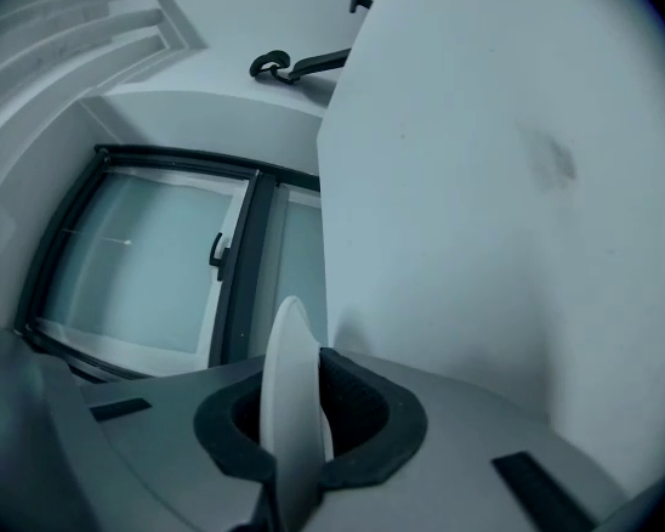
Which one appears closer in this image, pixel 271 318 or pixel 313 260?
pixel 271 318

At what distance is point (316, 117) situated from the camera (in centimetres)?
50.7

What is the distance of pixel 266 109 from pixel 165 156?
0.477m

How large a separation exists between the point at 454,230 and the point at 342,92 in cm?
40.8

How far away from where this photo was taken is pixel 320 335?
0.614 meters

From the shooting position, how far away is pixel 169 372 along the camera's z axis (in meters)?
0.371

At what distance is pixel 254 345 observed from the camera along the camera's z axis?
50.9 cm

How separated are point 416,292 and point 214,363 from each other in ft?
1.710

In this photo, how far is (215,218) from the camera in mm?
597

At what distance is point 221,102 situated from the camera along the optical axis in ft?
1.341

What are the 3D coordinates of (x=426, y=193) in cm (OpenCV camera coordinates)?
(6.2, -4.7, 11.0)

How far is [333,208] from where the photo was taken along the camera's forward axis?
26.7 centimetres

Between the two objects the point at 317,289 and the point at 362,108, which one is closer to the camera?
the point at 362,108

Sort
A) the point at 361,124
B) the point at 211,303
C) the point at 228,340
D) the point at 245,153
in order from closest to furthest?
the point at 361,124
the point at 228,340
the point at 211,303
the point at 245,153

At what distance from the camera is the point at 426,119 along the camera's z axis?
0.108 m

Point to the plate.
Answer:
[288, 405]

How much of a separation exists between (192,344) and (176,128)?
77.3 centimetres

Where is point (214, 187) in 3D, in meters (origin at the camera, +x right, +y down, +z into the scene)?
(-0.481, -0.324, 0.627)
